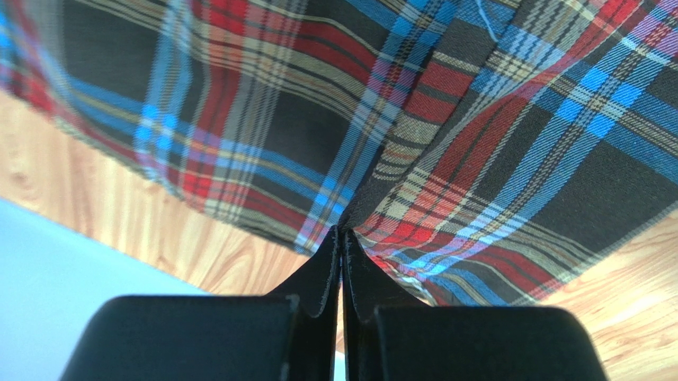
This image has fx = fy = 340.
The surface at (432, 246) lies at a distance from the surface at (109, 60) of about 21.7 cm.
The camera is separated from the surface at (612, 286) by 22.2 cm.
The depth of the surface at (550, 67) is 14.9 cm.
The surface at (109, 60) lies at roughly 18.7 cm from the camera.
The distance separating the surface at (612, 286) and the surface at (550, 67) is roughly 16.1 cm.
